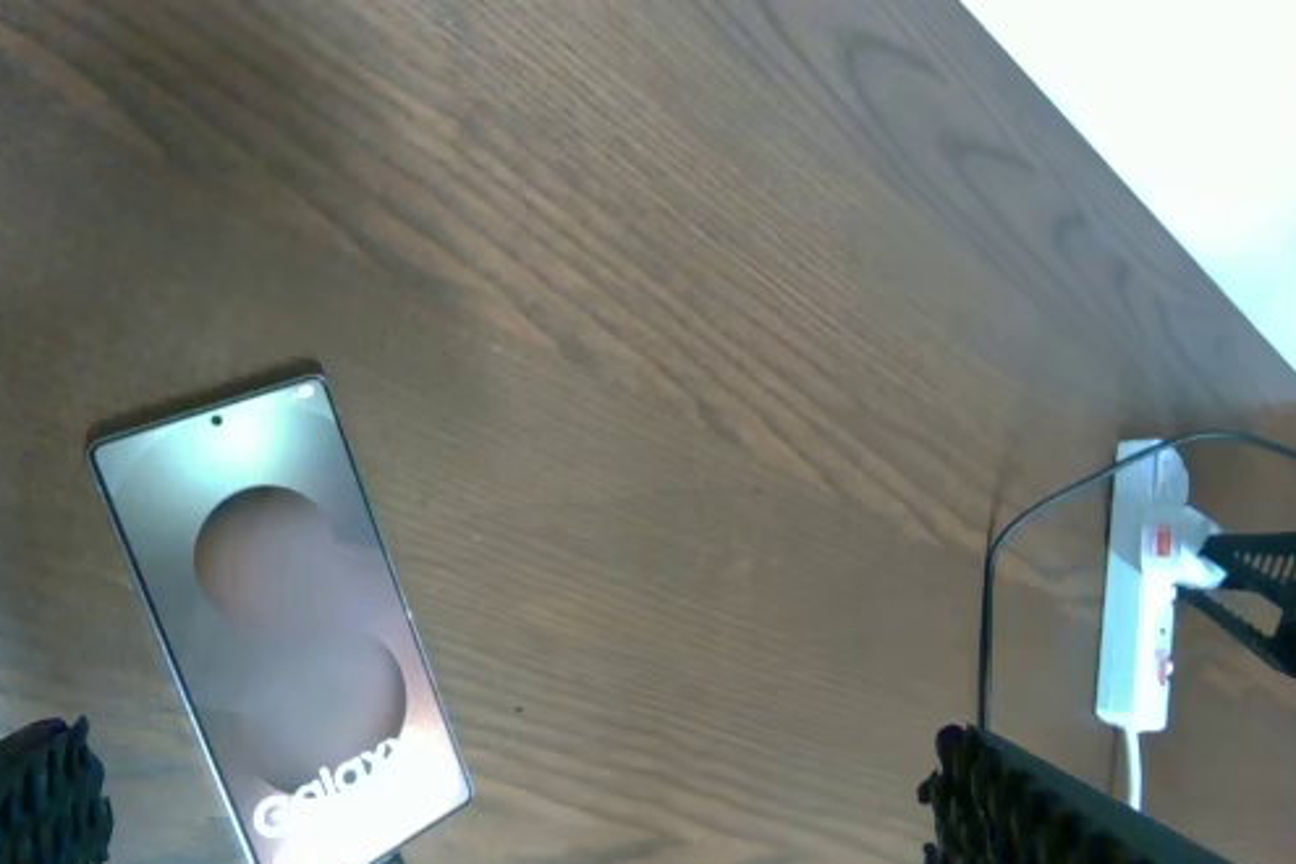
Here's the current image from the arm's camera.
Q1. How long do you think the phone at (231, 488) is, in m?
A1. 0.160 metres

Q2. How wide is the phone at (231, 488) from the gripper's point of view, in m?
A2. 0.076 metres

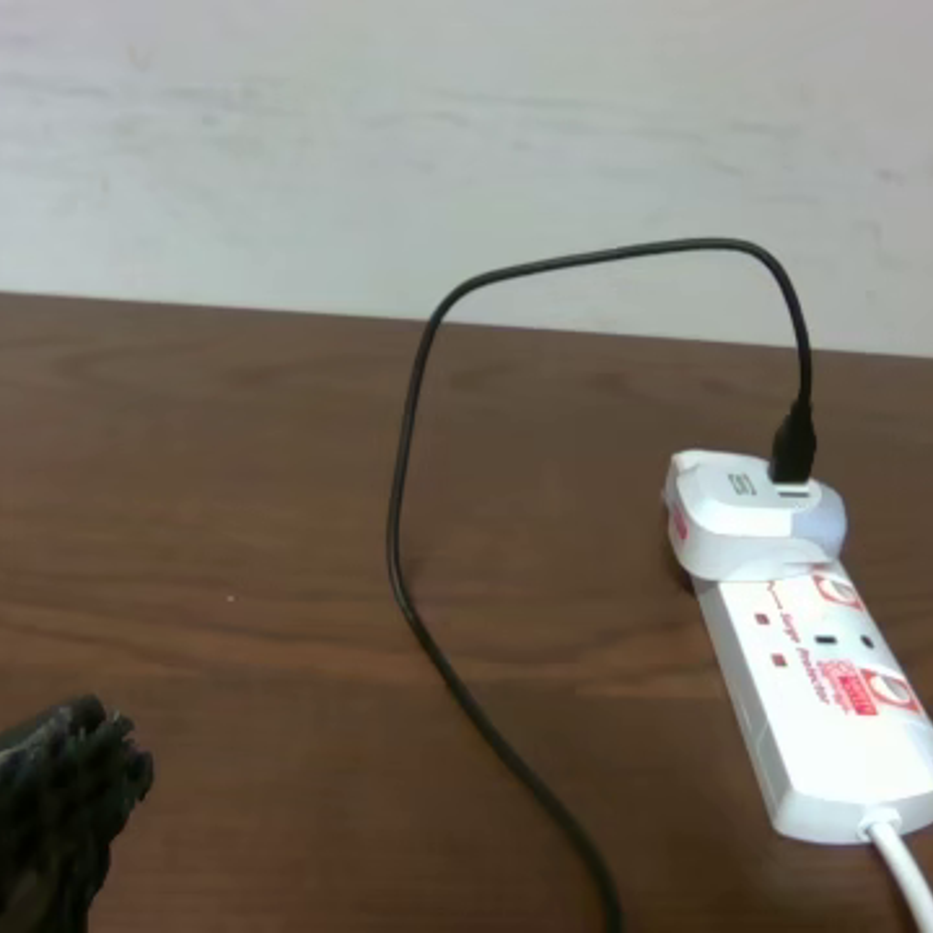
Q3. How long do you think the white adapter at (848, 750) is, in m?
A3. 0.166 metres

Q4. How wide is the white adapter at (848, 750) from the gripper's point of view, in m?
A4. 0.061 metres

